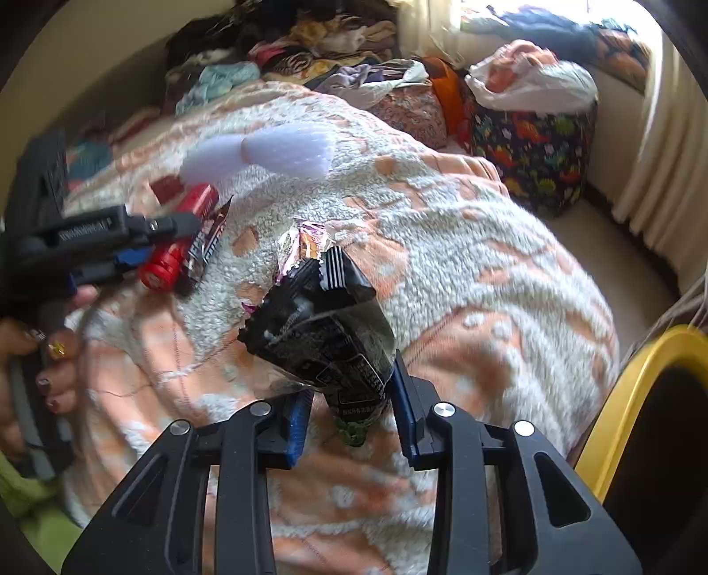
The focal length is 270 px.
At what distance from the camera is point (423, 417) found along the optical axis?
7.6 cm

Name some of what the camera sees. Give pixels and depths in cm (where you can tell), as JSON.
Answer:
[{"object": "blanket", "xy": [486, 288], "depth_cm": 12.9}, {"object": "dinosaur-print basket", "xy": [530, 146], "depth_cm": 63.6}, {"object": "black crumpled snack bag", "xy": [319, 336], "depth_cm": 7.9}, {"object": "shiny pink wrapper", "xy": [305, 241], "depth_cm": 15.8}, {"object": "yellow-rimmed bin", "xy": [641, 398]}]

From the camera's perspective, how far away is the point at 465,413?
0.241 feet

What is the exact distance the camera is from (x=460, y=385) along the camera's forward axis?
108mm

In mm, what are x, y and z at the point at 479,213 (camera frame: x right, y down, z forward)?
(84, -53, 159)

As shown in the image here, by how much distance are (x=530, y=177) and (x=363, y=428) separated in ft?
3.233

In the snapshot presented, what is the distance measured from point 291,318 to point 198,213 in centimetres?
15.5

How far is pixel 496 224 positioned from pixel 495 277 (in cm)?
4.4

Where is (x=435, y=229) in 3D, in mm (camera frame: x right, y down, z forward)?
(51, -39, 157)

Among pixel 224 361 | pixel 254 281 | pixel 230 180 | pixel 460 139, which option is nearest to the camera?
pixel 224 361

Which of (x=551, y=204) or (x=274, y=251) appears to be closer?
(x=274, y=251)

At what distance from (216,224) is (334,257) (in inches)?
5.56

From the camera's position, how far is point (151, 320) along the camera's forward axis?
146mm

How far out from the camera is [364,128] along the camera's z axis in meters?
0.248

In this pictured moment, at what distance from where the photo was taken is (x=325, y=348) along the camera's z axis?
8.1 cm

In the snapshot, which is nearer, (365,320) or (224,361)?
(365,320)

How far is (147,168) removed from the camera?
13.37 inches

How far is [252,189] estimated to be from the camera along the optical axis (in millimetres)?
205
